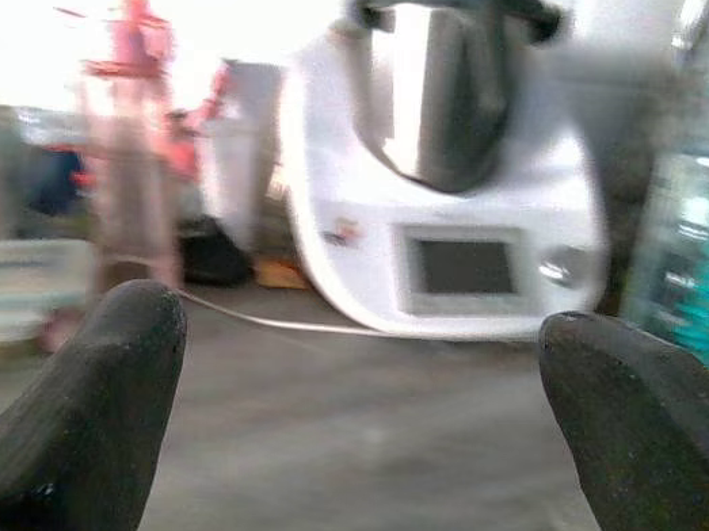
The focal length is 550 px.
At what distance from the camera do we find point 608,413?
0.266 feet

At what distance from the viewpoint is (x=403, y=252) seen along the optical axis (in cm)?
47.3

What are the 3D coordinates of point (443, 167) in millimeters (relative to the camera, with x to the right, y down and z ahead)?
(79, -87, 498)

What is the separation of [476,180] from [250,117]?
0.270 meters

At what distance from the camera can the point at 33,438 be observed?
0.187ft

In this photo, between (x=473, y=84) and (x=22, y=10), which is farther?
(x=22, y=10)

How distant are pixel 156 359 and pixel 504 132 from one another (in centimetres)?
40.7

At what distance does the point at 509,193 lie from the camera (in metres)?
0.526

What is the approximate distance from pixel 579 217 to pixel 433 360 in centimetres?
21.0

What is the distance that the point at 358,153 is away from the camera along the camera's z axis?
513 millimetres

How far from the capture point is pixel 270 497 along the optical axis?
282 millimetres

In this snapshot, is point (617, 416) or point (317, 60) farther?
point (317, 60)

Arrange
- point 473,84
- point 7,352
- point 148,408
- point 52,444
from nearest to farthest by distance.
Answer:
point 52,444 < point 148,408 < point 7,352 < point 473,84

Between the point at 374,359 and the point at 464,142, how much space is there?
0.199m

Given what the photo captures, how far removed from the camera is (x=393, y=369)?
0.427 meters

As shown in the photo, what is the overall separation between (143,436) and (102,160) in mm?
447

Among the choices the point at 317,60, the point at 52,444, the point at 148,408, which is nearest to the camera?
the point at 52,444

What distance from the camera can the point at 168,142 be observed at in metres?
0.496

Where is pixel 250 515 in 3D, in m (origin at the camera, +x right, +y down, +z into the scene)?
(-0.052, 0.125, 0.268)

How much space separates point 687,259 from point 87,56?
1.512 ft

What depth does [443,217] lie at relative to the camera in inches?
19.63

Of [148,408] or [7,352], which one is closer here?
[148,408]

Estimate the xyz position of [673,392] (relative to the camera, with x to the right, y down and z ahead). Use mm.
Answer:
(41, 16, 72)
